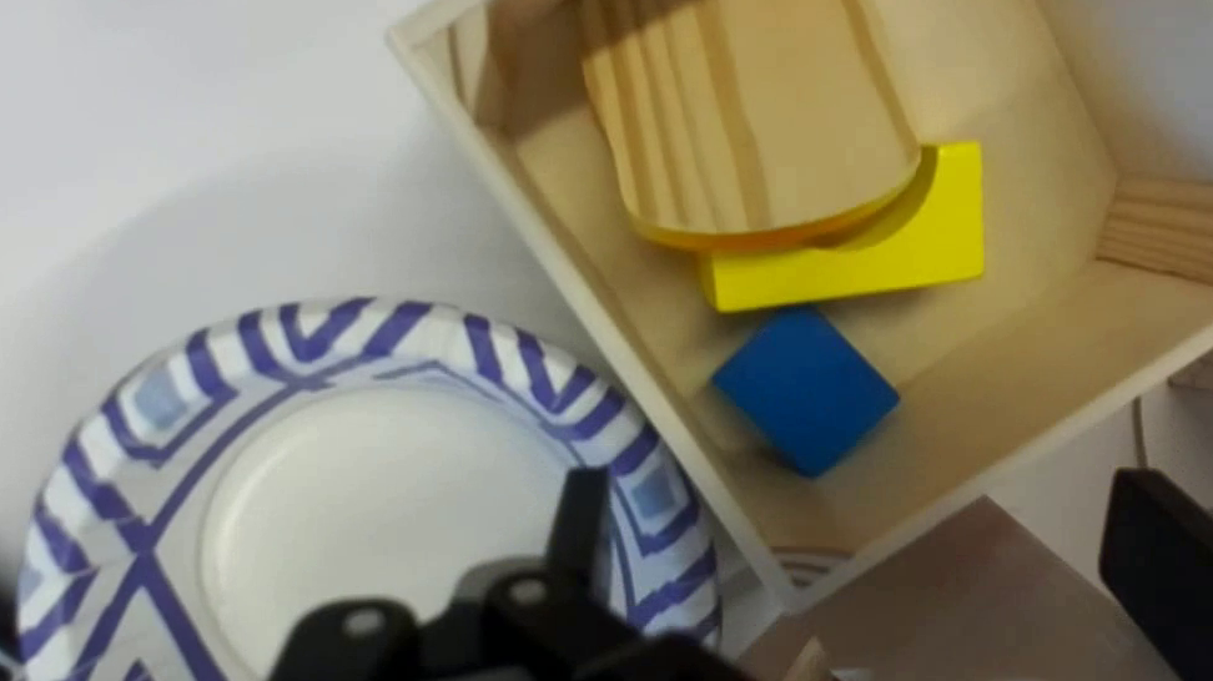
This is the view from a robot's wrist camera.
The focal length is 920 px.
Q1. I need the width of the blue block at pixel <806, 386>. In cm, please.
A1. 3.5 centimetres

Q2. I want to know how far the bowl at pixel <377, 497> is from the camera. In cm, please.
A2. 22.1 centimetres

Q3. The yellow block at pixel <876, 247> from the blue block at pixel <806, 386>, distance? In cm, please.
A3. 3.4 centimetres

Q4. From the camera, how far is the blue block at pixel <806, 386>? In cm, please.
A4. 20.6 centimetres

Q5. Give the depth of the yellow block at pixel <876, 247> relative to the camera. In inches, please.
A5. 7.7 inches

